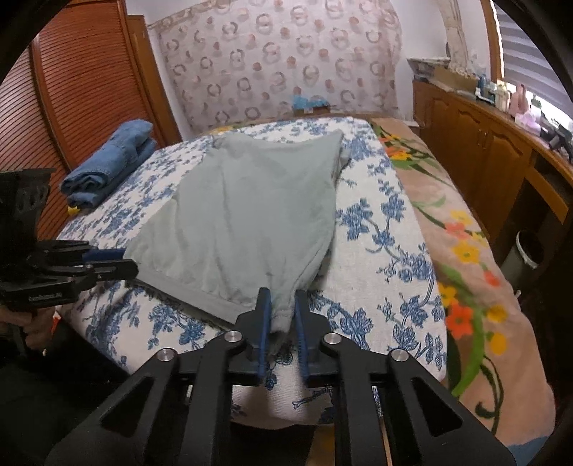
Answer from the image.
If I drew a straight line from the point at 171,111 to the point at 441,93, how long would it be in millimeters?
about 2543 millimetres
The point at 239,235 and the point at 239,139: which of them is farther from the lens?
the point at 239,139
Camera-to-point at 441,93 range in millimeters?
about 1017 millimetres
From the camera, how far is the point at 181,165 in millimeters?
about 372 millimetres
Estimate the true distance between the point at 239,235 and the point at 268,303. [millimeters]
about 91 millimetres
What is the distance between the camera and the point at 268,303 in millimeters?
about 104 millimetres
